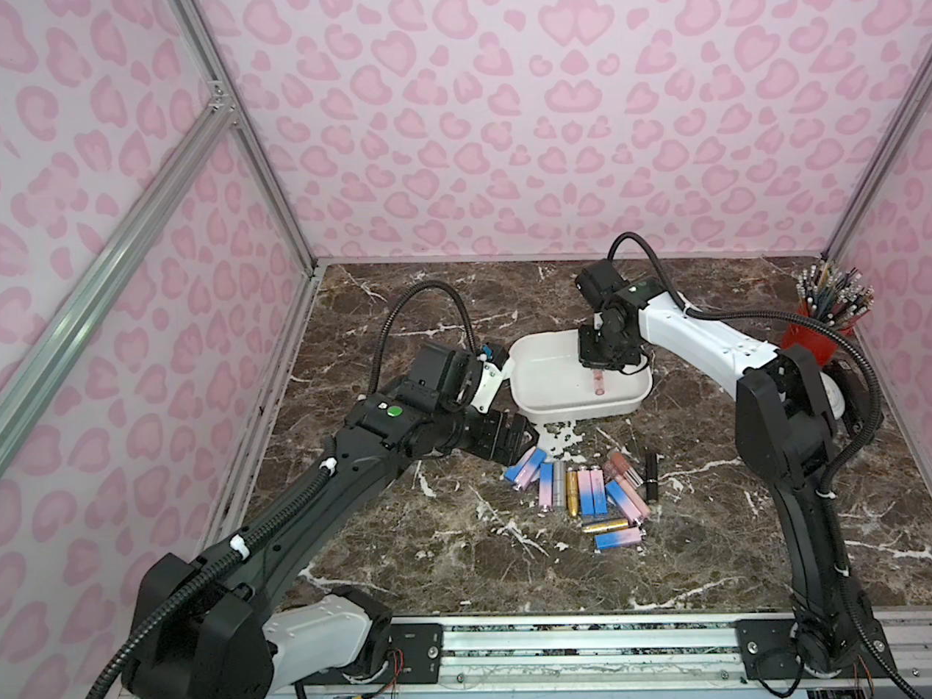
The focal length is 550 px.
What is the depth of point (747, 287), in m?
1.188
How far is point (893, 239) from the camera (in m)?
1.083
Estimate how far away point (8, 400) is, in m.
0.562
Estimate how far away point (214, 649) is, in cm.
39.1
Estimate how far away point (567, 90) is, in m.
0.985
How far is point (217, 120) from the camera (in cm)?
89.8
